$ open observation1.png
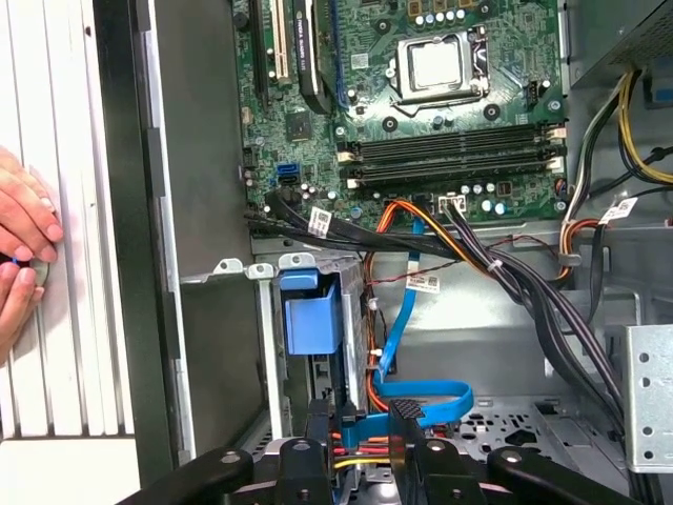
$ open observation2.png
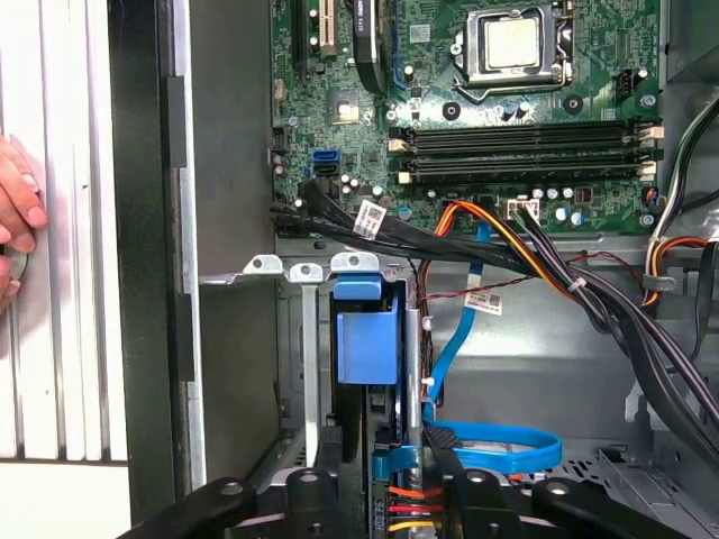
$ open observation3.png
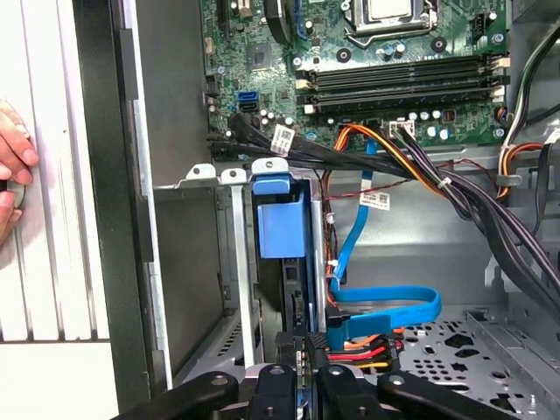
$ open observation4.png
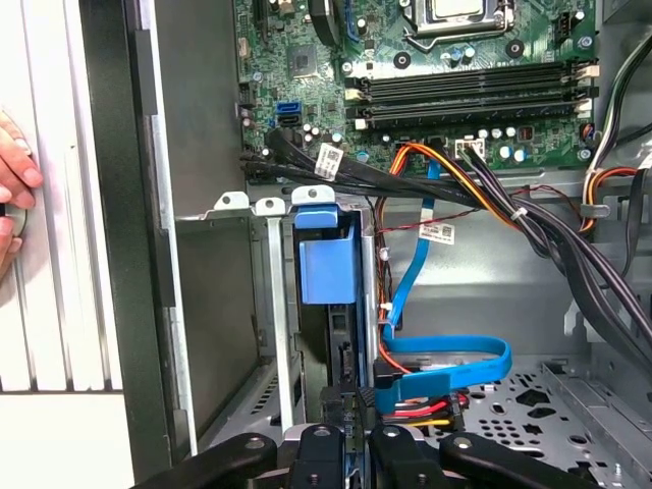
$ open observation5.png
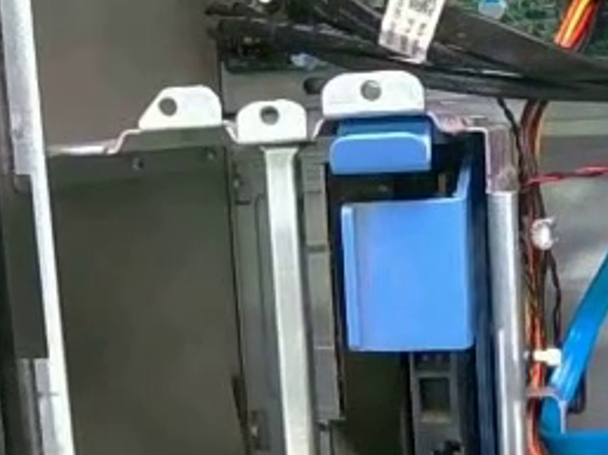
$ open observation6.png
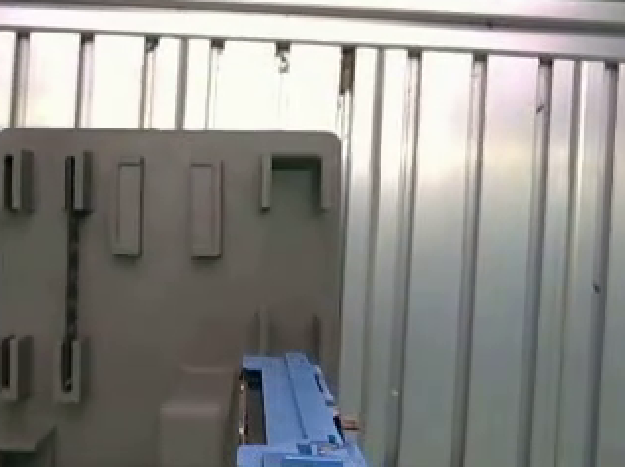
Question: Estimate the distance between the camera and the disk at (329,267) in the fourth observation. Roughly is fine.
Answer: 164 mm

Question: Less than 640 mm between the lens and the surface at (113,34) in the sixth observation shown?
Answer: yes

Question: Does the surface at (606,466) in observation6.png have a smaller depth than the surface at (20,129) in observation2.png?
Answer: no

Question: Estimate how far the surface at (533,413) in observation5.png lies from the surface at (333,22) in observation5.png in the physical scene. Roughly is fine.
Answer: 113 mm

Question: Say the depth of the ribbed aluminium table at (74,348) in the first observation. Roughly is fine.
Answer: 407 mm

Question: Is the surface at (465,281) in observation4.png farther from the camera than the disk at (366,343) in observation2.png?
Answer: yes

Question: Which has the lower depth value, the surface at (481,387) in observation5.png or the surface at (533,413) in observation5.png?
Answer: the surface at (481,387) in observation5.png

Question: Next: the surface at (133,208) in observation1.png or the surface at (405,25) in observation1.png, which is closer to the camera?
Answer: the surface at (133,208) in observation1.png

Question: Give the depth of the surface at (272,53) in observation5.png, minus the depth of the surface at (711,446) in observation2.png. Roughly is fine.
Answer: 124 mm

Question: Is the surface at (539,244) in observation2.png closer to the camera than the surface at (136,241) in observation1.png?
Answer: no

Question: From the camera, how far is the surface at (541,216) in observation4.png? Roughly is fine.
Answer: 228 mm

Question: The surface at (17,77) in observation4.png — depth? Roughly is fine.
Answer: 351 mm

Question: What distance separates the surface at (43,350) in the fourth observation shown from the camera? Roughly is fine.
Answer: 379 mm

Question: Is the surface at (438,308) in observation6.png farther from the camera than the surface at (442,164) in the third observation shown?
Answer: yes

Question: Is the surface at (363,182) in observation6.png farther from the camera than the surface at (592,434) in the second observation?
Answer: yes

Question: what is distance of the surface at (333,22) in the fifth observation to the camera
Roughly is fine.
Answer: 243 mm

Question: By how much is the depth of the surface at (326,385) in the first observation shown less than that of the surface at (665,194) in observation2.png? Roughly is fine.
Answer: 74 mm

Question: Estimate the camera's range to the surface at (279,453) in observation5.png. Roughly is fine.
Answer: 330 mm

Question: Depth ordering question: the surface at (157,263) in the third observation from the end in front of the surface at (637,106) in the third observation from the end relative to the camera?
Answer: yes

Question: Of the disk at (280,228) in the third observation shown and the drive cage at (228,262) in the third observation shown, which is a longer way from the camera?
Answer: the drive cage

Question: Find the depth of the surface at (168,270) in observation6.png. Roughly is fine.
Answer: 459 mm

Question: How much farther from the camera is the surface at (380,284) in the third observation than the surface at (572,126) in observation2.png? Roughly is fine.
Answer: 48 mm

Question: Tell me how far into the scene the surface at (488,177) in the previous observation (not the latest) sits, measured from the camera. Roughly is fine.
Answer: 167 mm

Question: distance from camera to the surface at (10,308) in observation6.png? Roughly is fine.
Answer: 456 mm

